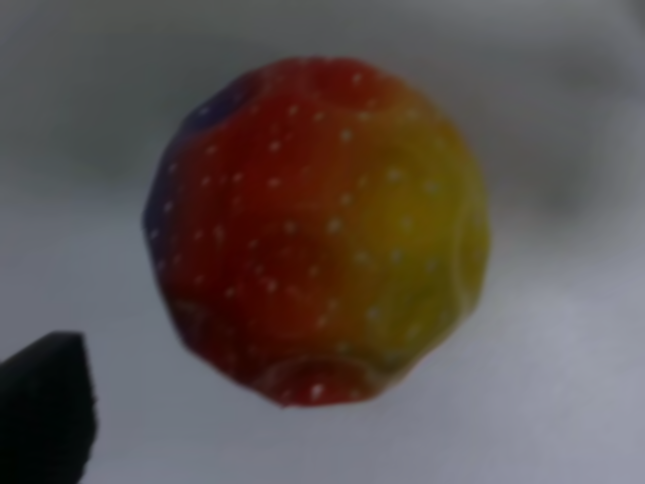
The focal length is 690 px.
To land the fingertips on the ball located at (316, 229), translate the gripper one centimetre left, three centimetres up and zero centimetres back.
